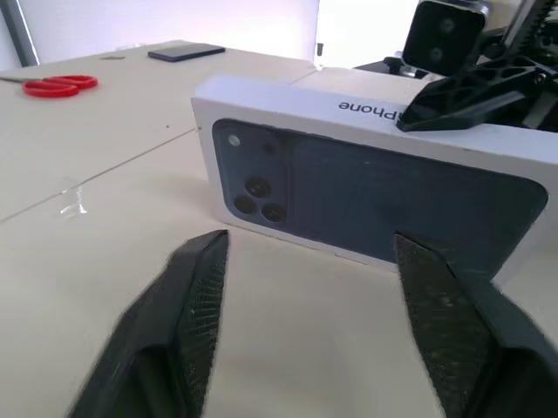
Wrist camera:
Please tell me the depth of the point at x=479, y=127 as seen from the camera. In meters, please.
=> Roughly 0.146 m.
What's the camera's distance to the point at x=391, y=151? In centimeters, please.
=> Around 15.3 cm.
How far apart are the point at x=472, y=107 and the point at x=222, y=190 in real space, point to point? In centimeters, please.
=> Approximately 14.3 cm.
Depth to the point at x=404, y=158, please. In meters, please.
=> It's 0.152 m away.
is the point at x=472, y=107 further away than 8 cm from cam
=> Yes
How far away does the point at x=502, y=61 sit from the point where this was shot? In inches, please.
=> It's 6.6 in away.
